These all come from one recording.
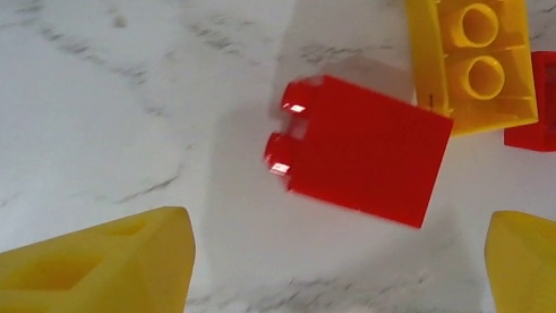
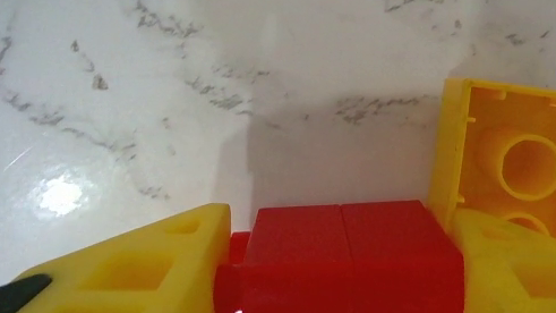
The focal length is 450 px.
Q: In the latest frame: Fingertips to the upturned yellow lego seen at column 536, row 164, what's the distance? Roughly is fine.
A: about 4 centimetres
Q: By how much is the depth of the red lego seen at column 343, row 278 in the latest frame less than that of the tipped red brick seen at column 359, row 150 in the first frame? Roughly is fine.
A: 4 centimetres
